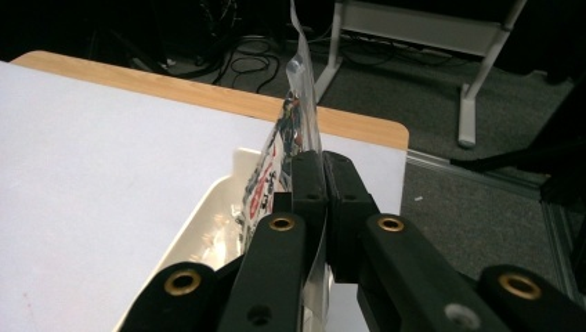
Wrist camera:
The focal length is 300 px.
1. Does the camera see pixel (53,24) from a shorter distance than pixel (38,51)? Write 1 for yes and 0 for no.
0
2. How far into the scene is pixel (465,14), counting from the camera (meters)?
approximately 1.31 m
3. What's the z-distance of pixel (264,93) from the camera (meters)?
approximately 1.56 m
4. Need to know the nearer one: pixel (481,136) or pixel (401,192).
pixel (401,192)
